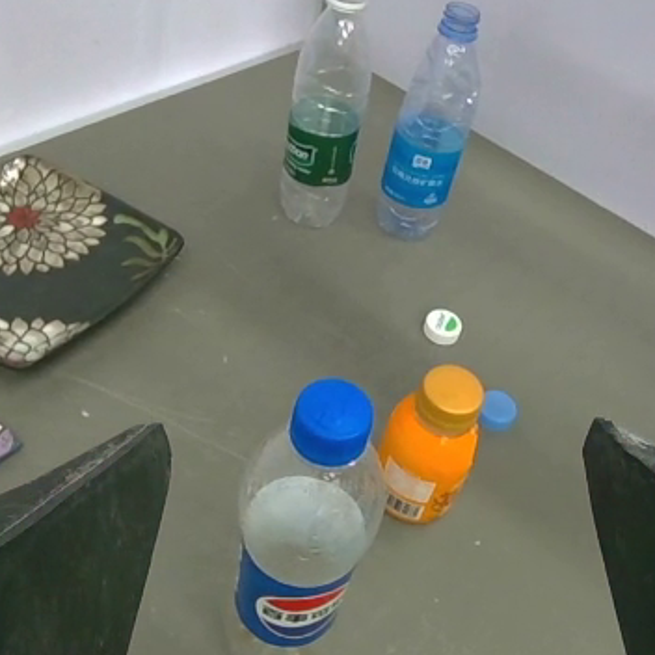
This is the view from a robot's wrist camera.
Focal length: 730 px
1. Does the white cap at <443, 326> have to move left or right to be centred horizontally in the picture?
left
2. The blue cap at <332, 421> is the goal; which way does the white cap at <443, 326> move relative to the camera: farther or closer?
closer
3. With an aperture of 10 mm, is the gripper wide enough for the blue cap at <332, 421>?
No
